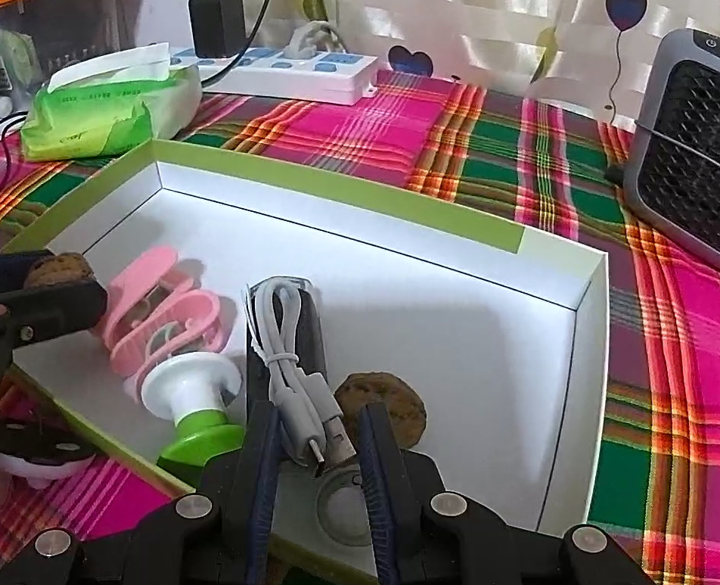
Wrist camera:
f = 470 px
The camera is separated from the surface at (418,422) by 13.9 centimetres.
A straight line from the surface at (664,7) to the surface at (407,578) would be 44.5 centimetres long.
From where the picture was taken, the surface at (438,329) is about 18.8 centimetres away.
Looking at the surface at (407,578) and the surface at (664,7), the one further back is the surface at (664,7).
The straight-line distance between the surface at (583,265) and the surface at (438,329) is 6.9 centimetres.
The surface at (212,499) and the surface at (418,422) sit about 7.6 centimetres from each other.
